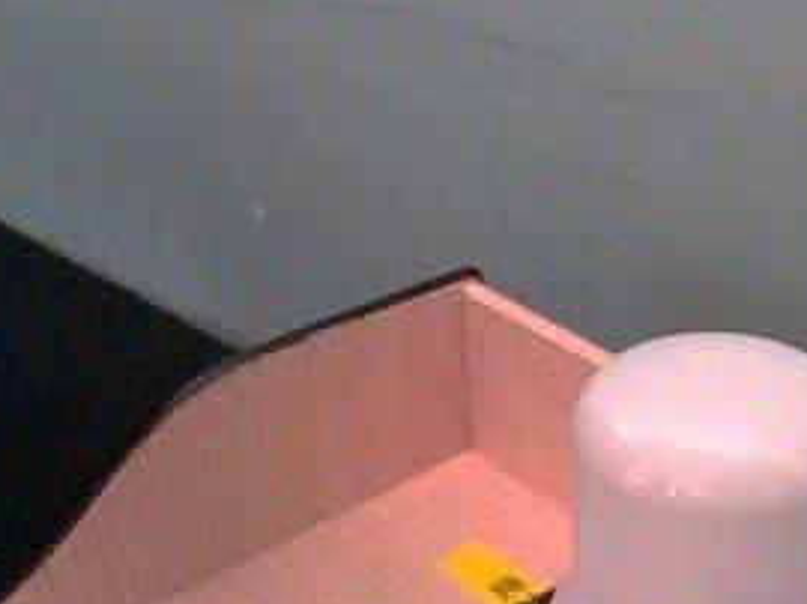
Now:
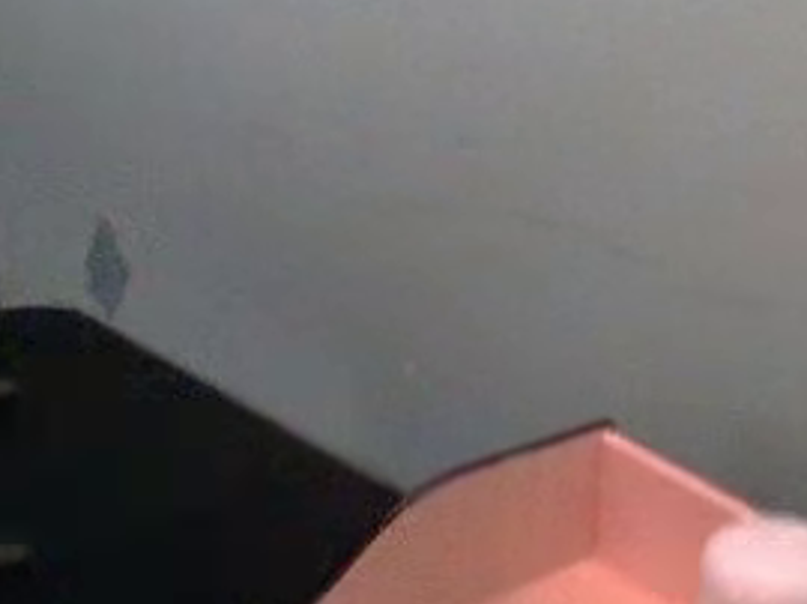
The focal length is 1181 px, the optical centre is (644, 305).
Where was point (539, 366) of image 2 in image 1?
[406, 199]
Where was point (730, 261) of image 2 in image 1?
[629, 39]
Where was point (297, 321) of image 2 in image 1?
[128, 164]
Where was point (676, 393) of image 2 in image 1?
[575, 223]
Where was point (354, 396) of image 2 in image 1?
[203, 251]
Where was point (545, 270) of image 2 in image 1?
[398, 73]
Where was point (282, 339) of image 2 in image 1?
[116, 187]
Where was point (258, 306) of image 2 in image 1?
[84, 149]
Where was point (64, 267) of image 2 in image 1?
out of view
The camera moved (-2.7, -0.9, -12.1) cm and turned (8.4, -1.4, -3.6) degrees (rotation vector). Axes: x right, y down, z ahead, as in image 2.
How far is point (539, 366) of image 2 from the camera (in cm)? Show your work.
Match in image 1: (406, 199)
Lens distortion: small
Without the rotation = (406, 199) rotated by (-8.4, 1.4, 3.6) degrees = (438, 359)
Disparity in x = 438 - 539 = -101 px
Pixels from centre = 438 - 644 = -206 px
Depth = (focal length * move right - pixels from centre * move ahead) / disparity = (1181 * (-2.7) - (-206) * (-12.1)) / (-101) = (-3188.7 - 2492.6) / (-101) = -5681.3 / (-101) = 56.3 cm
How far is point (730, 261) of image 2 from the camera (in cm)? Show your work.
Match in image 1: (629, 39)
Lens distortion: small
Without the rotation = (629, 39) rotated by (-8.4, 1.4, 3.6) degrees = (669, 217)
Disparity in x = 669 - 730 = -61 px
Pixels from centre = 669 - 644 = 25 px
Depth = (focal length * move right - pixels from centre * move ahead) / disparity = (1181 * (-2.7) - 25 * (-12.1)) / (-61) = (-3188.7 - (-302.5)) / (-61) = -2886.2 / (-61) = 47.3 cm
